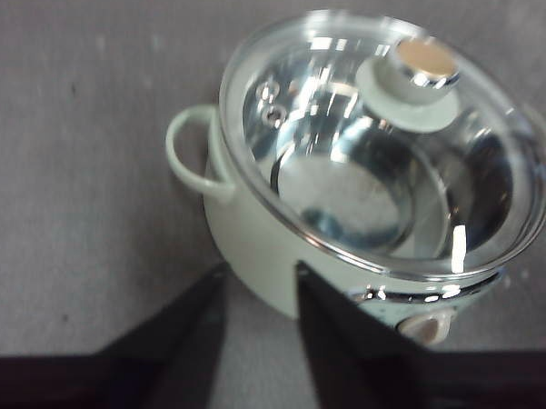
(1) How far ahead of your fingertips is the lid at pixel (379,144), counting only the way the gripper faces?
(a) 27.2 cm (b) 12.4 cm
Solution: (a) 27.2 cm
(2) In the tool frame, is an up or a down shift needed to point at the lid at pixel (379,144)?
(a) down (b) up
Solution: (a) down
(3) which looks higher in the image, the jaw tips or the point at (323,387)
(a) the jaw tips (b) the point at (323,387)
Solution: (a) the jaw tips
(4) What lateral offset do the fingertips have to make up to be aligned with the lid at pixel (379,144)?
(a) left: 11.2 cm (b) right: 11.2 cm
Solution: (b) right: 11.2 cm
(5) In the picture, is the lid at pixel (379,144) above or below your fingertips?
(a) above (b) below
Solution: (a) above
